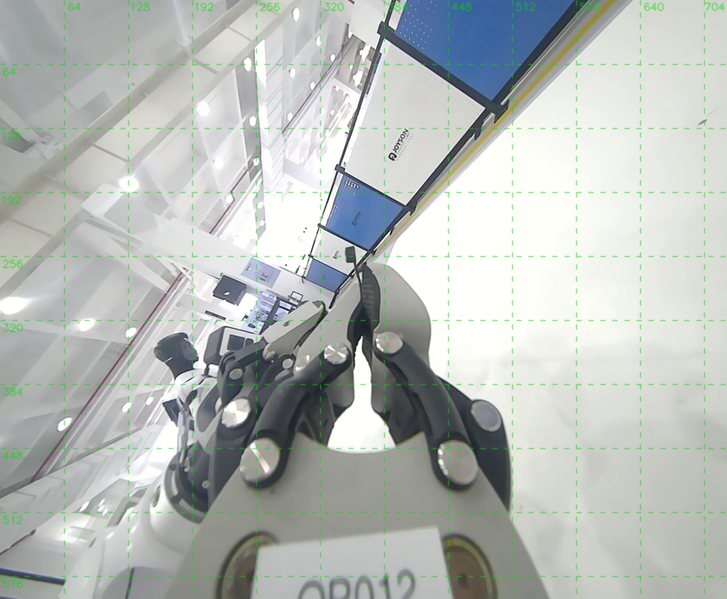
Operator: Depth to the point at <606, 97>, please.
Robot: About 0.22 meters.
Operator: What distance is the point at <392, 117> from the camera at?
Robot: Roughly 2.39 meters from the viewpoint.
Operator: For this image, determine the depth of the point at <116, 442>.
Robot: Close to 6.30 meters.
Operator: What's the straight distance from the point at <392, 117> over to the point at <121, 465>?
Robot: That's roughly 9.59 meters.
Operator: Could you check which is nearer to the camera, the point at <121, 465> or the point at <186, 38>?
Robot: The point at <186, 38> is closer.
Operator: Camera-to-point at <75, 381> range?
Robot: That's 5.50 meters.
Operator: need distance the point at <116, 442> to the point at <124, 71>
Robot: Close to 8.23 meters.
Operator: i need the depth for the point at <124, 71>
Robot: The camera is 4.38 meters from the point at <124, 71>.
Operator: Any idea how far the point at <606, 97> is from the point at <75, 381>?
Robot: Around 8.83 meters, point to point.
